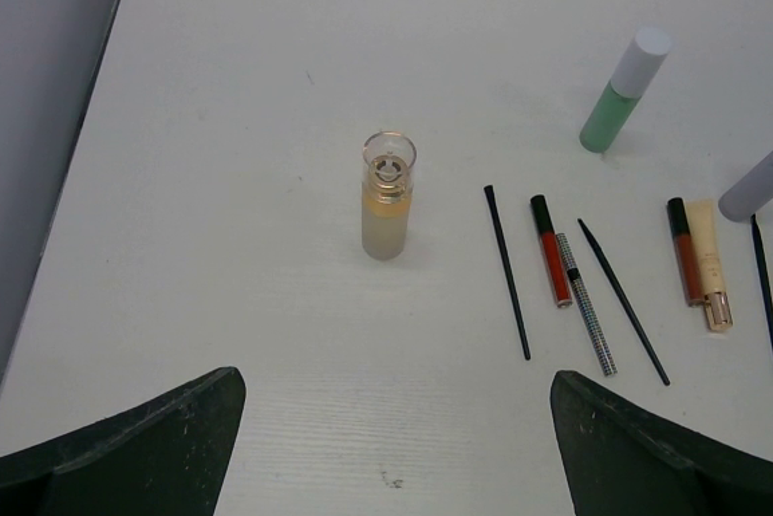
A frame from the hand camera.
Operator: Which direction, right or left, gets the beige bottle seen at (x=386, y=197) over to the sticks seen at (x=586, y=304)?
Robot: right
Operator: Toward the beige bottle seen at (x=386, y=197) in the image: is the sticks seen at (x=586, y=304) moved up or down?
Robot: up
